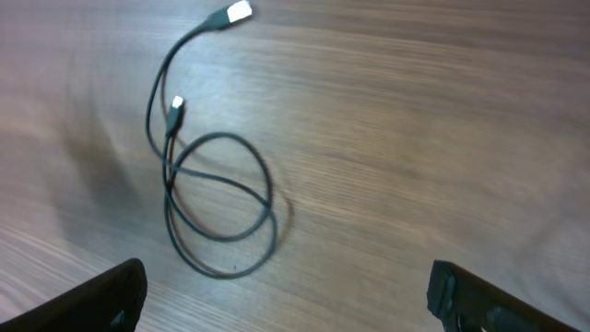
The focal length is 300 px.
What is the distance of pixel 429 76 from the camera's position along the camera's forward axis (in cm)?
22.5

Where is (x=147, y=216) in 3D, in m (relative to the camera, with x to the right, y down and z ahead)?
(-0.157, 0.056, 0.325)

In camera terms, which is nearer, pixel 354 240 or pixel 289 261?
pixel 354 240

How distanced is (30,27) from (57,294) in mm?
336

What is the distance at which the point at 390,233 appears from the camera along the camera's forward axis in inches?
9.65

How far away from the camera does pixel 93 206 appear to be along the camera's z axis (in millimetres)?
350

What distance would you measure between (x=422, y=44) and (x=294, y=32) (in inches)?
4.06

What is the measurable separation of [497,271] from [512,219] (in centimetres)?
4.2

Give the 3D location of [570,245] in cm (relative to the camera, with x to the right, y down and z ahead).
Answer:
(19.4, 5.6, 20.7)

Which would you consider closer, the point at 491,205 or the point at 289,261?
the point at 491,205

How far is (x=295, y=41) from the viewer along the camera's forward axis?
254 mm

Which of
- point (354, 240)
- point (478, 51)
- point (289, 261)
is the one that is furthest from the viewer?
point (289, 261)

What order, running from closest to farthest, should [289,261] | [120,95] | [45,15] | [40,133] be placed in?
1. [289,261]
2. [120,95]
3. [45,15]
4. [40,133]

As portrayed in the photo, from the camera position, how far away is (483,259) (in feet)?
0.739

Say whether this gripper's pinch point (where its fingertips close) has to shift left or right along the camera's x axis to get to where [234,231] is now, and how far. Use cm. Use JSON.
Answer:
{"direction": "left", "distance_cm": 5.6}

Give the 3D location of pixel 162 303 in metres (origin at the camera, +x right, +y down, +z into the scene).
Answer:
(-0.144, 0.155, 0.331)

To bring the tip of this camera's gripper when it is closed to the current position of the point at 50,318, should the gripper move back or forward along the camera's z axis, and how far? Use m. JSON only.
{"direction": "back", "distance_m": 0.036}

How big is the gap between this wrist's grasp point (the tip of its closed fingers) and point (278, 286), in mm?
205

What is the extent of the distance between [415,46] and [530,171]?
0.122 meters

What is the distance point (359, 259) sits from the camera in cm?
25.6

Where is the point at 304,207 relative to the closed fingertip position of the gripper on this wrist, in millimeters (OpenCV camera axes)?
(11, 2, 172)

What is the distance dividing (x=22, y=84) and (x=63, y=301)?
43.5 cm

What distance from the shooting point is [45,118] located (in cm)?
36.0

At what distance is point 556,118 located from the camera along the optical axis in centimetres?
20.2

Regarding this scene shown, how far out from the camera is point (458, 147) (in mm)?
223

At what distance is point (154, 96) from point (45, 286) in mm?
310

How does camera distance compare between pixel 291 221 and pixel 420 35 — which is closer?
pixel 420 35
